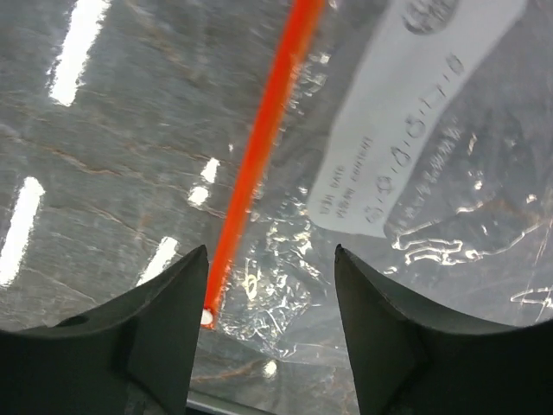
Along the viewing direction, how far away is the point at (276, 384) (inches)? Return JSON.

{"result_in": 11.9}

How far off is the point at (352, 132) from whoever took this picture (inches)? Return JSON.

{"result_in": 6.9}

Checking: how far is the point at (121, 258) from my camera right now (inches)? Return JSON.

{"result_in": 8.5}

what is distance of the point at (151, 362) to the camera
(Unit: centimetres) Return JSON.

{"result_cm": 7.9}

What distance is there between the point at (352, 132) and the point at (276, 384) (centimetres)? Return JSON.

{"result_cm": 23.7}

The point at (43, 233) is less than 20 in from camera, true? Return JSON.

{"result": true}

